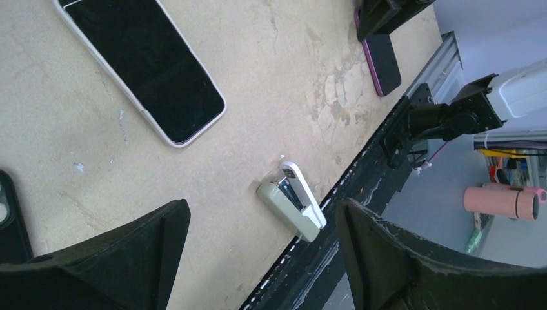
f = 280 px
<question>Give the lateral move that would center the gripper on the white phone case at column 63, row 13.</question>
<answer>left: 6.0 in</answer>
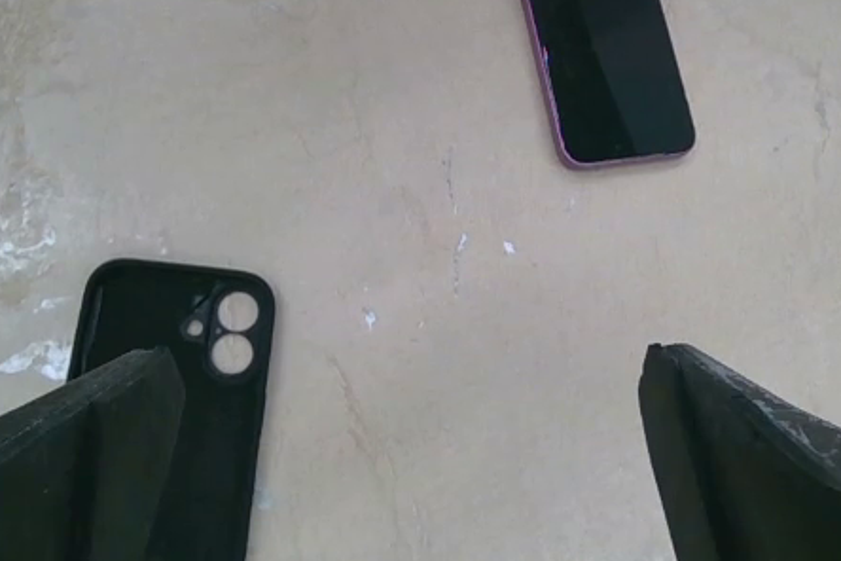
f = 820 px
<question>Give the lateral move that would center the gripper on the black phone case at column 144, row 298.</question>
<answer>left: 4.7 in</answer>
